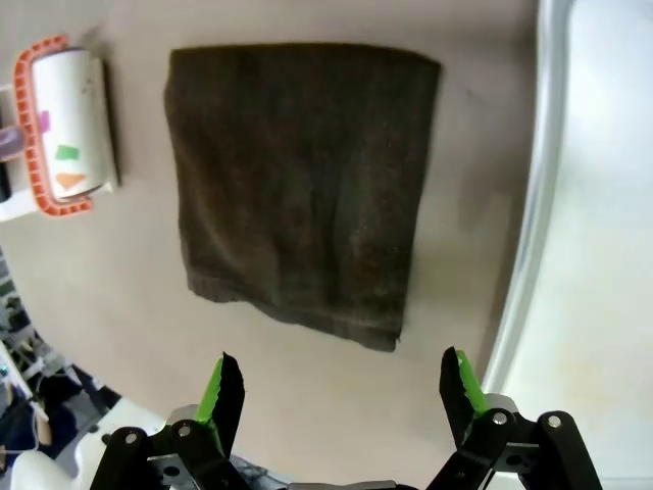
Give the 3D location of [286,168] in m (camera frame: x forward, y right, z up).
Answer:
(0.192, -0.021, 0.044)

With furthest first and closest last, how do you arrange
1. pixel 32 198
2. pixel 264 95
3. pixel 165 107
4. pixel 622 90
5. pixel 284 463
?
pixel 284 463 > pixel 32 198 > pixel 165 107 > pixel 264 95 > pixel 622 90

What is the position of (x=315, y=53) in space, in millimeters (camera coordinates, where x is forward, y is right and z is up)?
(163, -5, 96)

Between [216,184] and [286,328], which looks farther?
[286,328]

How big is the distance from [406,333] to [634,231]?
0.466 ft

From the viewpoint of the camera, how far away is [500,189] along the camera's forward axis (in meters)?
0.162

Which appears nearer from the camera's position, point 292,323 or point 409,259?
point 409,259

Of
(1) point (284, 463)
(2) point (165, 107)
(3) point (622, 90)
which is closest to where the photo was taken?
(3) point (622, 90)

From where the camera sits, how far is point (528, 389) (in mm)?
194

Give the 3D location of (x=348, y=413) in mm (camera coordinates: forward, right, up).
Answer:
(272, 17, -125)

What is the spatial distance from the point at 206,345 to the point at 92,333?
0.237 meters

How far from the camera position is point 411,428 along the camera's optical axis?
0.823 feet

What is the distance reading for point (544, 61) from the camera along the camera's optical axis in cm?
10.9

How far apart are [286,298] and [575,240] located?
0.537 ft

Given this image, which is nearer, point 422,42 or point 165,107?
point 422,42

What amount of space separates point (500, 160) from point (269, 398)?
0.259 metres

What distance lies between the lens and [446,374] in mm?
127

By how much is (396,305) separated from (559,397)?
125 mm

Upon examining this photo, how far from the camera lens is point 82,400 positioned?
1989 mm

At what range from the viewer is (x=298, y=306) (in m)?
0.220

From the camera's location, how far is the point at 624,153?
127 millimetres

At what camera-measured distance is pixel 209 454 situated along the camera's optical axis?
8.6cm

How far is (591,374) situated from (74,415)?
2728mm
